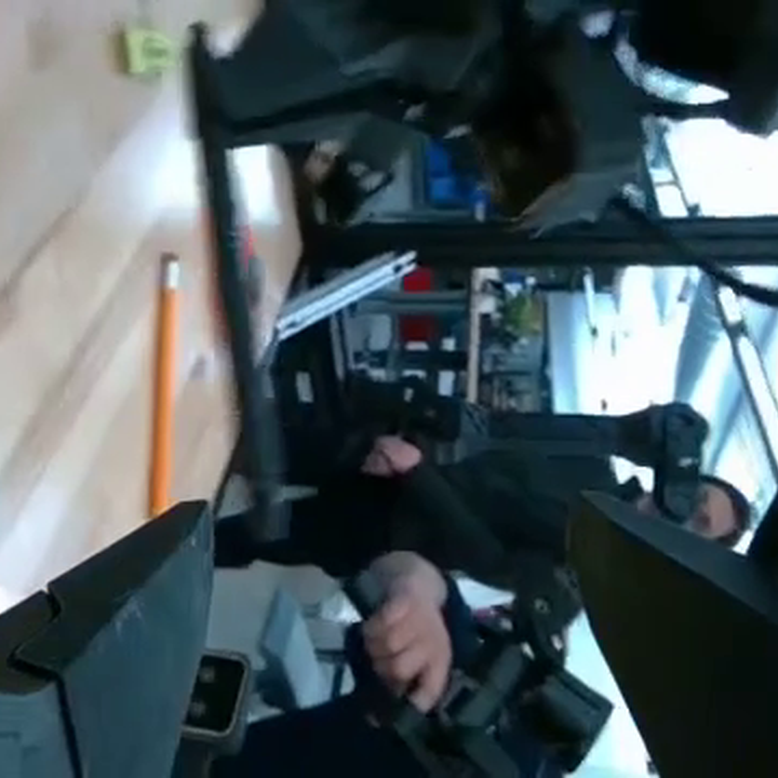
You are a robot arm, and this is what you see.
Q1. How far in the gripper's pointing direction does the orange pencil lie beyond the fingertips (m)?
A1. 0.239 metres.

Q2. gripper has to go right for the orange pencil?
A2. No.

